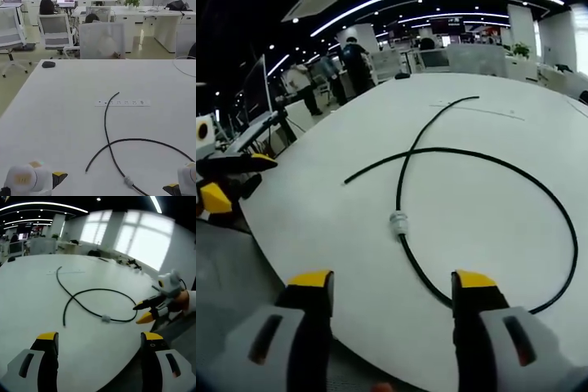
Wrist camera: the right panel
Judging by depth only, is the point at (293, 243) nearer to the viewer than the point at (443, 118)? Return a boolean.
True

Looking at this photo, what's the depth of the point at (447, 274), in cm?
16.7 cm

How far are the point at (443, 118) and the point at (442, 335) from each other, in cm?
44.8 cm

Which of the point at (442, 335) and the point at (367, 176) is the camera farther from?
The point at (367, 176)

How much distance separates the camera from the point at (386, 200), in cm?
26.1 cm

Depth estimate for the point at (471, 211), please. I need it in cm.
21.0 cm

